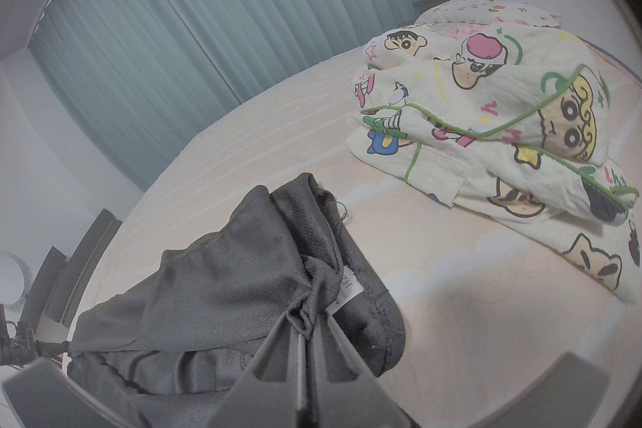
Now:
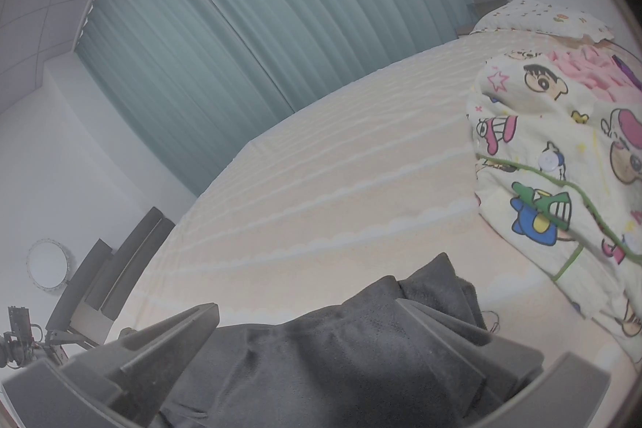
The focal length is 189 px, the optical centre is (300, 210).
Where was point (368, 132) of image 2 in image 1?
[290, 113]
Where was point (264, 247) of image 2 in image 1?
[196, 208]
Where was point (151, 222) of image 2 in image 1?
[102, 226]
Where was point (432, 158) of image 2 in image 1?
[328, 123]
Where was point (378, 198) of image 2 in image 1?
[281, 155]
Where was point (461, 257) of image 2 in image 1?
[328, 180]
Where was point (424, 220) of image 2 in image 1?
[308, 162]
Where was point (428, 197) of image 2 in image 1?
[315, 148]
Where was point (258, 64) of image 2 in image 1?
[208, 58]
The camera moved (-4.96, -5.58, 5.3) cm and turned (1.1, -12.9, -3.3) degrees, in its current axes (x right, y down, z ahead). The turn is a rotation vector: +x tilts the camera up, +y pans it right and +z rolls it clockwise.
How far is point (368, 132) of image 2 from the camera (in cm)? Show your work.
Match in image 1: (290, 113)
Lens distortion: too large to triangulate
Depth ≈ 32.3 cm
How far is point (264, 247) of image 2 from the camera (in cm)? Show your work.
Match in image 1: (196, 208)
Lens distortion: too large to triangulate
Depth ≈ 24.9 cm
